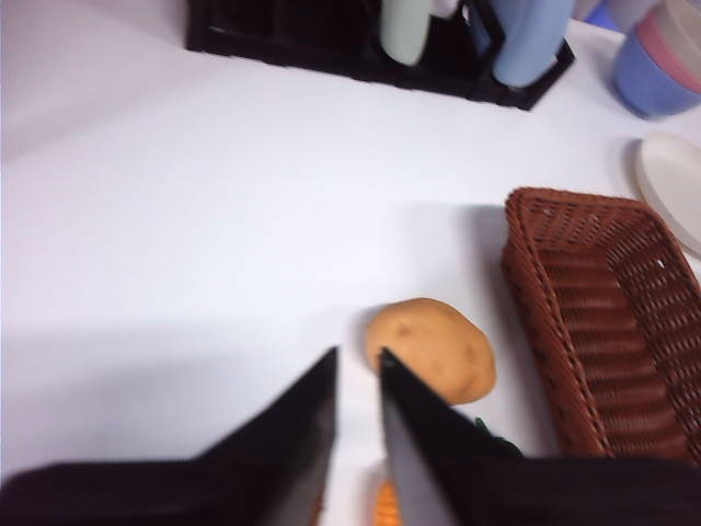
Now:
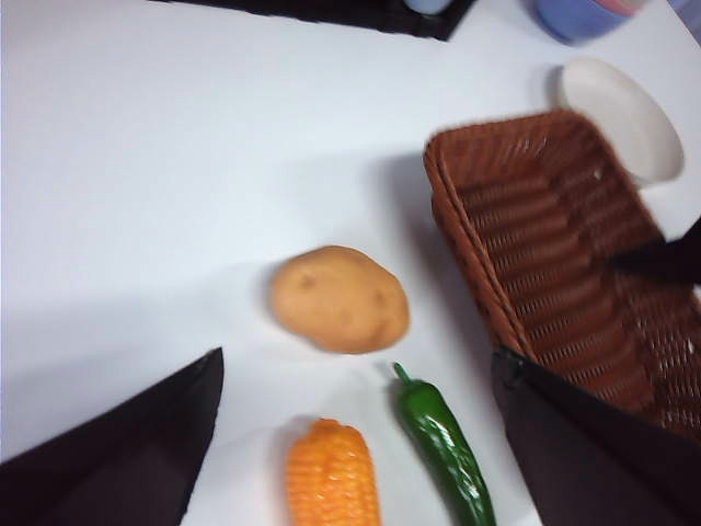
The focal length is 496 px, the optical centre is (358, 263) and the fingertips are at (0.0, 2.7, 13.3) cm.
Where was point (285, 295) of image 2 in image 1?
[382, 340]
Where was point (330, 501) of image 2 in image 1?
out of view
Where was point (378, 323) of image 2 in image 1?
[468, 376]
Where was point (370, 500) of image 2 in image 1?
out of view
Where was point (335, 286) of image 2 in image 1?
[430, 337]
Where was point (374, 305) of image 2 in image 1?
[464, 358]
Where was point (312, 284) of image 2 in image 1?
[409, 333]
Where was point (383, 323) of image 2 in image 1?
[473, 377]
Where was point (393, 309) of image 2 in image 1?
[482, 364]
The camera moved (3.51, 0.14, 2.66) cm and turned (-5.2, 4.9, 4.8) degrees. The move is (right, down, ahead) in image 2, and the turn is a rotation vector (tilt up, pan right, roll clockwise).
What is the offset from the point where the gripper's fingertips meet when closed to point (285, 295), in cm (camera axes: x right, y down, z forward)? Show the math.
Match in image 1: (382, 340)
Lens distortion: small
Without the rotation = (382, 340) rotated by (5.2, -4.9, -4.8) degrees = (344, 294)
Parallax in x = 344 - 285 = 59 px
Pixels from centre = 344 - 358 = -14 px
Depth = (focal length * move right - pixels from centre * move ahead) / parallax = (496 * 3.51 - (-14) * 2.66) / 59 = (1740.96 - (-37.24)) / 59 = 1778.2 / 59 = 30.1 cm
Right of the camera = (x - centre x) * depth / focal length = (285 - 358) * 30.1 / 496 = -4.4 cm
Down from the camera = (y - centre y) * depth / focal length = (295 - 263) * 30.1 / 496 = 1.9 cm
From the fingertips = (right, down, depth) - fingertips = (-4.4, 1.9, 30.1) - (0.0, 2.7, 13.3) = (-4.4, -0.8, 16.8) cm
Is that point where the fingertips would close? no
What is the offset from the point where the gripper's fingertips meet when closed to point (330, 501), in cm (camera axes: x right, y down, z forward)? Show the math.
Match in image 1: out of view, so can't triangulate
Estimated depth ~ 24.7 cm
Right of the camera = (x - centre x) * depth / focal length = (330 - 358) * 24.7 / 496 = -1.4 cm
Down from the camera = (y - centre y) * depth / focal length = (501 - 263) * 24.7 / 496 = 11.9 cm
From the fingertips = (right, down, depth) - fingertips = (-1.4, 11.9, 24.7) - (0.0, 2.7, 13.3) = (-1.4, 9.2, 11.4) cm
Is that point where the fingertips would close? no
